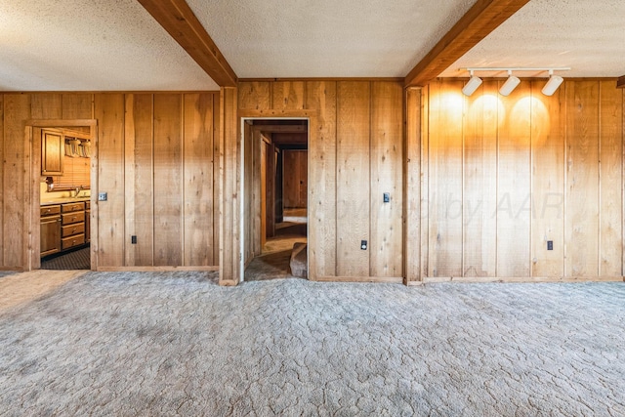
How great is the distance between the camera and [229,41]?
275 cm

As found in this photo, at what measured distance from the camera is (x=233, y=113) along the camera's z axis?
363cm

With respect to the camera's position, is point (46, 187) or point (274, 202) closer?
point (46, 187)

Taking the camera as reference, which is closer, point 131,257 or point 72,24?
point 72,24

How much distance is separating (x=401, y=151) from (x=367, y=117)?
0.59m

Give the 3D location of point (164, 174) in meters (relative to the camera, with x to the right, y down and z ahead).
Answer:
(-2.03, -0.47, 4.19)

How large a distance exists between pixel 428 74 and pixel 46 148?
5.65 metres

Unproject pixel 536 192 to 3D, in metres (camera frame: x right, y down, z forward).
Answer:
(2.74, -0.19, 3.73)

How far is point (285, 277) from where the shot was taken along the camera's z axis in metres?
3.88

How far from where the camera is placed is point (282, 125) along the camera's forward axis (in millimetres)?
5082

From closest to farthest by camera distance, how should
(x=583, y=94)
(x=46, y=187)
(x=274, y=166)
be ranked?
1. (x=583, y=94)
2. (x=46, y=187)
3. (x=274, y=166)

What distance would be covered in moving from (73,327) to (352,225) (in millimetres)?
2842

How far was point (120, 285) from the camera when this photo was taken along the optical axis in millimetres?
3551

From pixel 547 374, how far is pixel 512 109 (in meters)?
3.02

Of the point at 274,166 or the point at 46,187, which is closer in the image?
the point at 46,187

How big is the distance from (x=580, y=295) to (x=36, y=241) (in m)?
6.77

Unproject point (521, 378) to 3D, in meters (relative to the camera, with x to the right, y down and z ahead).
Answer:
(1.26, 1.03, 1.85)

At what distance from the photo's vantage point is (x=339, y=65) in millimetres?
3309

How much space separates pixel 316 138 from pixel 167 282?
250 cm

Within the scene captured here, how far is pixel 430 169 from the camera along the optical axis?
3.70 metres

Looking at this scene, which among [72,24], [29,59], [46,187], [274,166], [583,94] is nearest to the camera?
[72,24]

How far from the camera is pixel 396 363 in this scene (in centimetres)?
198

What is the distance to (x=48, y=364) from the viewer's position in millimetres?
1957
